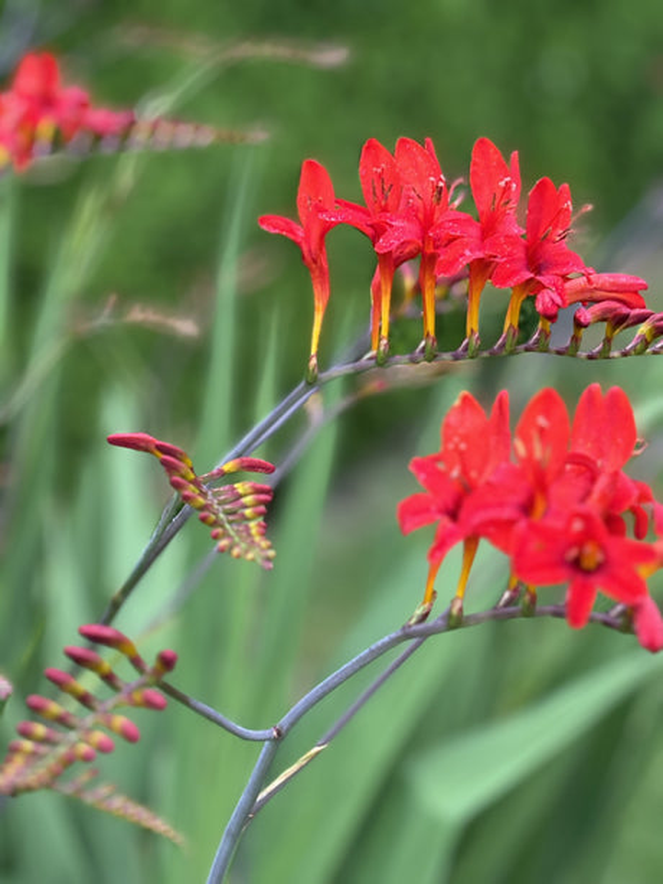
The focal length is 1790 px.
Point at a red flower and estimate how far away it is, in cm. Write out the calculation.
Location: (456, 478)
Endpoints: (424, 604), (505, 391)
Apparent size = √((505 − 424)² + (604 − 391)²) = 228 px
True size ≈ 5.2 cm
Depth = focal length × true size / apparent size = 1790 × 5.2 / 228 = 40.8 cm
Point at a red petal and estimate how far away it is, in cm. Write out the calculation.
Location: (544, 433)
Endpoints: (546, 388), (548, 478)
Apparent size = √((548 − 546)² + (478 − 388)²) = 90 px
True size ≈ 2.0 cm
Depth = focal length × true size / apparent size = 1790 × 2.0 / 90 = 39.8 cm
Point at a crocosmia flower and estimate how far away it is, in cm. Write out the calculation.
Location: (310, 238)
Endpoints: (307, 160), (316, 374)
Apparent size = √((316 − 307)² + (374 − 160)²) = 214 px
True size ≈ 5.4 cm
Depth = focal length × true size / apparent size = 1790 × 5.4 / 214 = 45.2 cm
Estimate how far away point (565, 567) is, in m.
0.385
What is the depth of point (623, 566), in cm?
38.4
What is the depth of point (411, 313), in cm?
55.7
